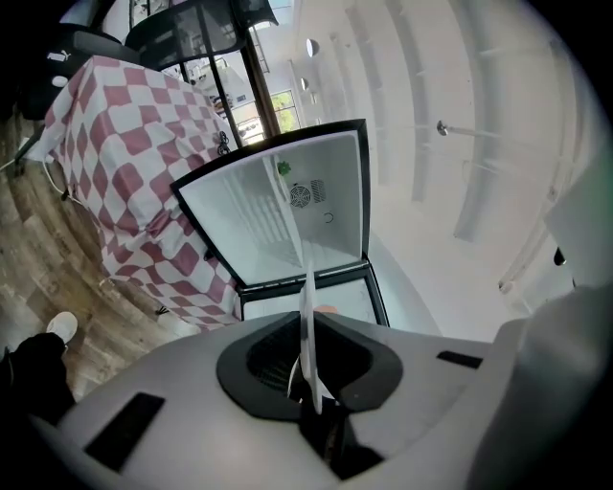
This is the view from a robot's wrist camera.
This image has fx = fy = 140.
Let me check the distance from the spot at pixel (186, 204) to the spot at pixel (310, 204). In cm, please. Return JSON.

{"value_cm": 40.7}

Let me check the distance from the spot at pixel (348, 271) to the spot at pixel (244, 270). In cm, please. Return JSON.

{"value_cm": 35.2}

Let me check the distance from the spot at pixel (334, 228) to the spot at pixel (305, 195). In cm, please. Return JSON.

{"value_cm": 19.0}

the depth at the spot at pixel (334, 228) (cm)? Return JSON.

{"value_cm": 60.5}

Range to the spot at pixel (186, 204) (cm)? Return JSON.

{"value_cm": 29.4}

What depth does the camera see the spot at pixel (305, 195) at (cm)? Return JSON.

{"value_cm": 51.3}

